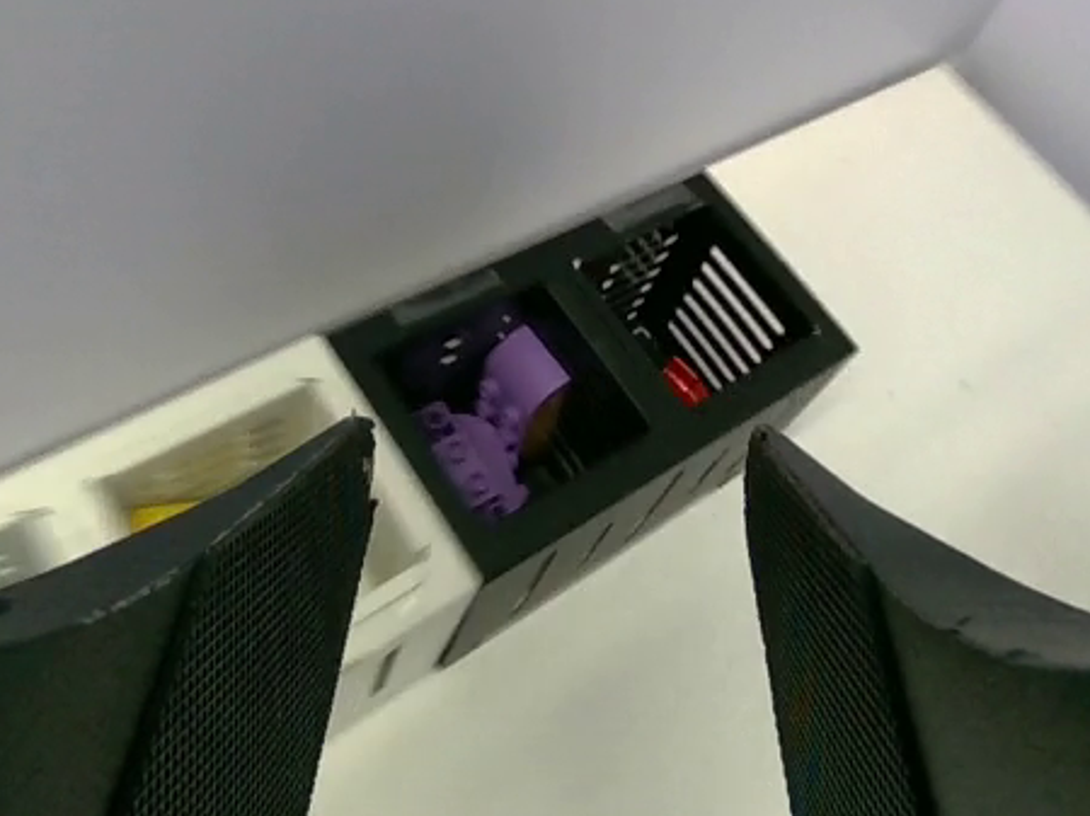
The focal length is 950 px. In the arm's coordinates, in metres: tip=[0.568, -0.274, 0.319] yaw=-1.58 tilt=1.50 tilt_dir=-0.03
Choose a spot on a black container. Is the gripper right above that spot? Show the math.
Black container: pixel (689, 342)
Going straight down, the gripper lands at: (410, 771)
Error right in the picture ≈ 0.108 m
Error up in the picture ≈ 0.191 m
Picture right, in the arm's axes = (cos(yaw), sin(yaw)) = (cos(-1.58), sin(-1.58)) = (-0.009, -1.000)
Picture up, in the arm's axes = (-sin(yaw), cos(yaw)) = (1.000, -0.009)
Move = error right × picture right + error up × picture up = 0.108 × (-0.009, -1.000) + 0.191 × (1.000, -0.009) = (0.190, -0.110) m
New position = tip + move = (0.568, -0.274) + (0.190, -0.110) = (0.758, -0.384) m
Length of the move = √(0.190² + (-0.110)²) = 0.220 m
Lined up (within 0.02 m)? 0.220 ≥ 0.02, so no
